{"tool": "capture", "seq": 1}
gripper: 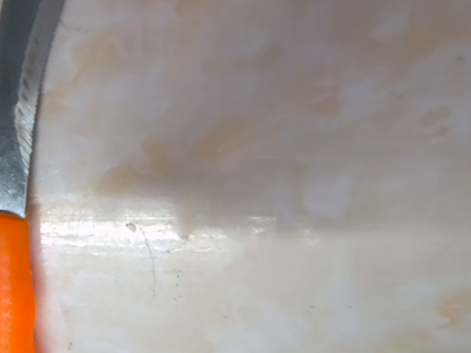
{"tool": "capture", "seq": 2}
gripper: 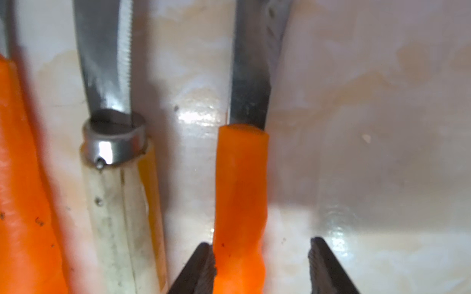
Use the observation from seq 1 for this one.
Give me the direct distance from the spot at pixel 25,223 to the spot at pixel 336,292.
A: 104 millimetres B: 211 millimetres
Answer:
A
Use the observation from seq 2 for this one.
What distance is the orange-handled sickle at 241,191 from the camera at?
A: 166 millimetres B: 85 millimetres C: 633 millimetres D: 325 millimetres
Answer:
B
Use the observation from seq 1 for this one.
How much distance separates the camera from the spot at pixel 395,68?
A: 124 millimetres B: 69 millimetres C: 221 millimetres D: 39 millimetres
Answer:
A
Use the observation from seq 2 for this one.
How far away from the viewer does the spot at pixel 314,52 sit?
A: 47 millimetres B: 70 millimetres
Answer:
B
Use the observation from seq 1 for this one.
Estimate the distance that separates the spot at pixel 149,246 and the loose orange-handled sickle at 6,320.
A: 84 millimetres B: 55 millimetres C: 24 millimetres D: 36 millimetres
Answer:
B
